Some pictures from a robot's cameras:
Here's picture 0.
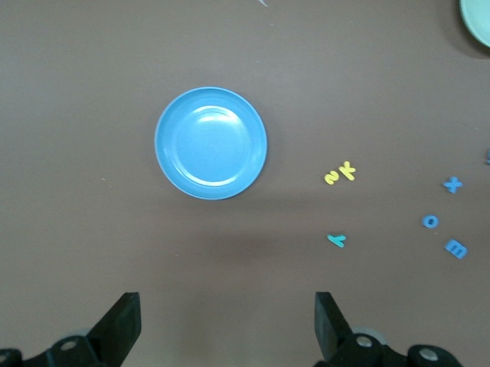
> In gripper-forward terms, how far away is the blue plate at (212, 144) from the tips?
38.7 centimeters
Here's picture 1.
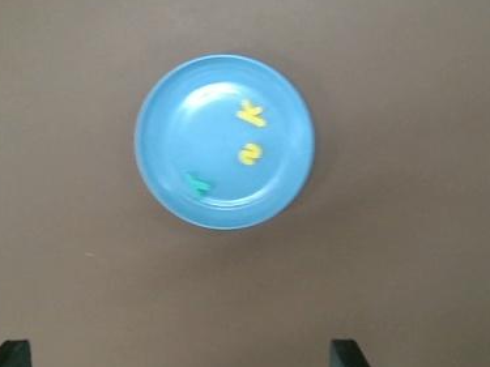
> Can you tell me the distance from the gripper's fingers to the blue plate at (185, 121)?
43.4 centimeters
